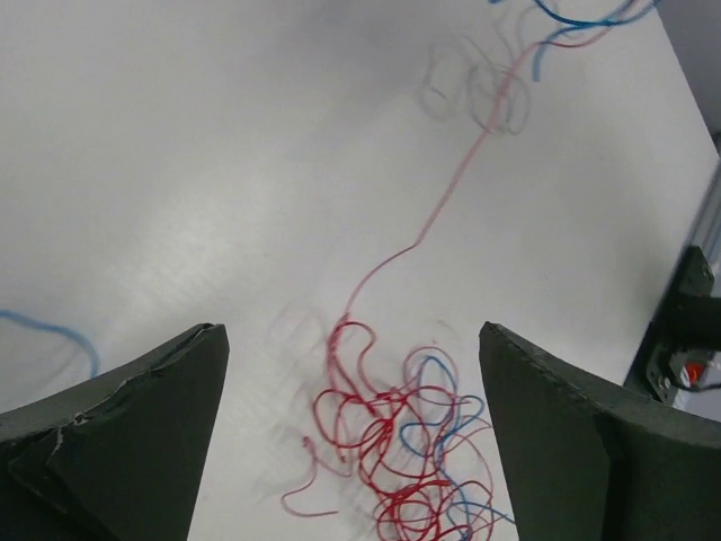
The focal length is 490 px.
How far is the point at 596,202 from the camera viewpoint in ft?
1.61

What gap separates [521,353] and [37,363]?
0.23m

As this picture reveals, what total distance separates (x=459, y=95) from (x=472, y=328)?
18.7 cm

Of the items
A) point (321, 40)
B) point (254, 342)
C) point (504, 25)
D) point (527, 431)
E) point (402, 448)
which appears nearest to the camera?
point (527, 431)

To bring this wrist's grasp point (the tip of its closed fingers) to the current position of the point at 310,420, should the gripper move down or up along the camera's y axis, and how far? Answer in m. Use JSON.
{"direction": "down", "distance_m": 0.076}

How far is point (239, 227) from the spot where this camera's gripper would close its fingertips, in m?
0.16

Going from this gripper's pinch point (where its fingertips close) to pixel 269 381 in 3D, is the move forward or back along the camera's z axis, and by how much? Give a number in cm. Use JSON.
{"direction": "forward", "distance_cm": 14.4}

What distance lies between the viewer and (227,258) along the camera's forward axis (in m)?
0.28

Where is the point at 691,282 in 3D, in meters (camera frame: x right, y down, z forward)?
(0.401, 0.014, 0.582)

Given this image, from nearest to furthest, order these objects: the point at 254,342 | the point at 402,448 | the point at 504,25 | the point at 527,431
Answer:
the point at 527,431
the point at 254,342
the point at 402,448
the point at 504,25

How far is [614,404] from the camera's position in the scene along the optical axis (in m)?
0.08

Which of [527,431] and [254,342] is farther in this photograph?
[254,342]

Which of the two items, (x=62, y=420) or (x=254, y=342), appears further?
(x=254, y=342)

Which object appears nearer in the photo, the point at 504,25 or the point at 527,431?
the point at 527,431

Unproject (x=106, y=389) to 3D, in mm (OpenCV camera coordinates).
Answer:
(-47, 22, 89)

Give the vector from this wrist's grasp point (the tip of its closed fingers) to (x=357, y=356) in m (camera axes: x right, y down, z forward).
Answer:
(0.001, 0.039, 0.179)

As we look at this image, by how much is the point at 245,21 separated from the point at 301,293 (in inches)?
6.67

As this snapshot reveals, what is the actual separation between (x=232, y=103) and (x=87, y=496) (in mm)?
255

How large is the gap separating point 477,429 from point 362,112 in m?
0.26

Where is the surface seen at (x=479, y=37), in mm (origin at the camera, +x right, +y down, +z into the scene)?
(99, -194, 404)

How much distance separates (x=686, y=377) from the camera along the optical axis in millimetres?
571

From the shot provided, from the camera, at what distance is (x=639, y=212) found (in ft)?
1.76

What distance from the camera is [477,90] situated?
400 mm

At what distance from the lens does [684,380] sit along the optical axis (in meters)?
0.57

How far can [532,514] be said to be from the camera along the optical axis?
0.10m

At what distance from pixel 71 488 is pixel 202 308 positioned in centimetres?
21.0

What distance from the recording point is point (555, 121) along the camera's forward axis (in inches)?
17.99
